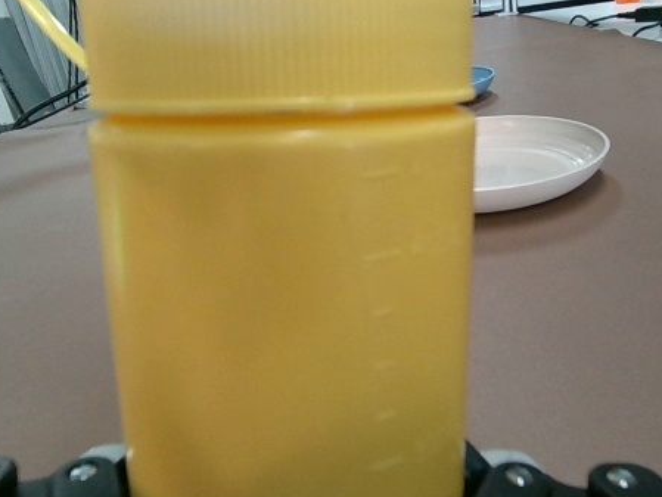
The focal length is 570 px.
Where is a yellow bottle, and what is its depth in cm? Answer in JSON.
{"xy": [283, 145], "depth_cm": 6.9}
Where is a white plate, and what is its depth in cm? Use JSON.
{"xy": [531, 158], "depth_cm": 47.3}
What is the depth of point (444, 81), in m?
0.08
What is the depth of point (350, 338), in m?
0.08
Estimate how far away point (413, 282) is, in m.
0.08
